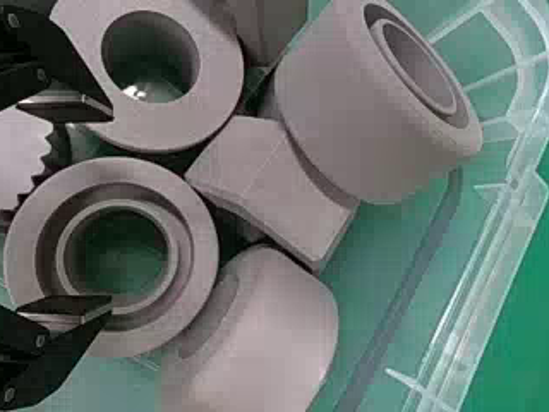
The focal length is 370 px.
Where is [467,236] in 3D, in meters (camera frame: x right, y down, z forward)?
(0.082, 0.013, 0.157)

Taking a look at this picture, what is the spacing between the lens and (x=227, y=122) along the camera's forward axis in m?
0.210

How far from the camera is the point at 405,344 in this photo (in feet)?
0.493

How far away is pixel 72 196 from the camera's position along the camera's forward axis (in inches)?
6.98

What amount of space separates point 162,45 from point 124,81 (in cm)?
3.4

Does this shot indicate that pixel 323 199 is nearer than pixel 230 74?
Yes

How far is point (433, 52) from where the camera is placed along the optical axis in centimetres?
20.2

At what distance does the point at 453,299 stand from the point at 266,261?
8.3cm

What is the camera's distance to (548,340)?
1.168 feet

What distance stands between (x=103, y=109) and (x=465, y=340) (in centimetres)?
17.2

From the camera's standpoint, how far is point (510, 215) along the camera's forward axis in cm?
16.3

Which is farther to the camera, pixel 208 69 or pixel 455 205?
pixel 208 69

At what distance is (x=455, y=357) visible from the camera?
147 millimetres

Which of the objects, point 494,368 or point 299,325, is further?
point 494,368

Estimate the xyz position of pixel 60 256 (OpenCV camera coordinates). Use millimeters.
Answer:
(-102, 24, 174)

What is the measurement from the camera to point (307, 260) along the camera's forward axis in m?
0.184

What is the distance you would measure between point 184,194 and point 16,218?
0.077 m
